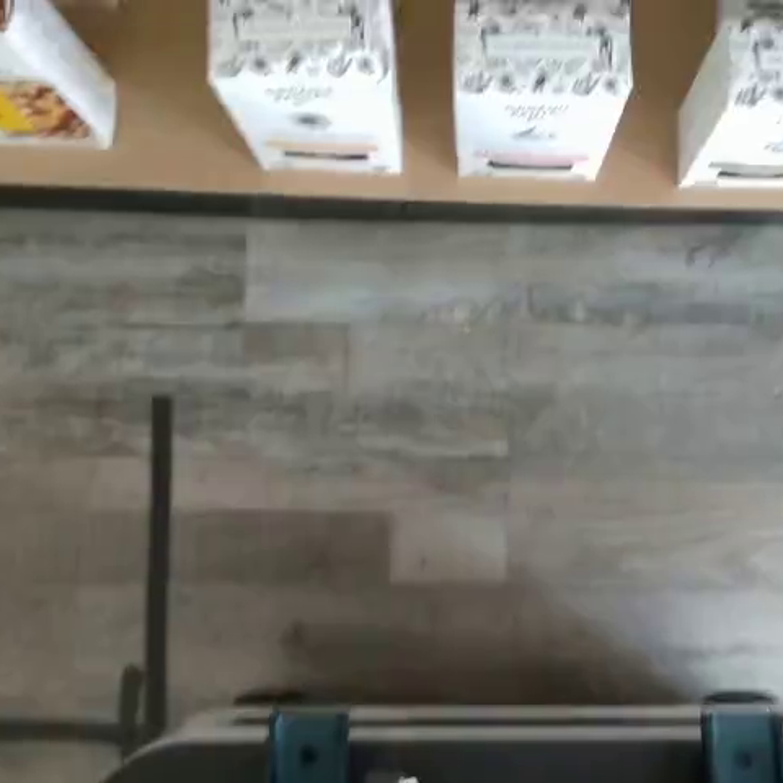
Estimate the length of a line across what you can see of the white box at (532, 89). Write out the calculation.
Actual size ≈ 11.9 cm
Endpoints: (455, 89), (630, 89)
Size in the image = 630 - 455 = 175 px
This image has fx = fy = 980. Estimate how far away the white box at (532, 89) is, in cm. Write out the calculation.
Distance = focal length · actual size / size in the image = 980 · 11.9 / 175 = 66.6 cm
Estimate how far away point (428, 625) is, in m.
0.881
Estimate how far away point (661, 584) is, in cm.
88.6
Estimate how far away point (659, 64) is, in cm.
86.3
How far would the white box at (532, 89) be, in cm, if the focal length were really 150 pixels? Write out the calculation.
Distance = focal length · actual size / size in the image = 150 · 11.9 / 175 = 10.2 cm
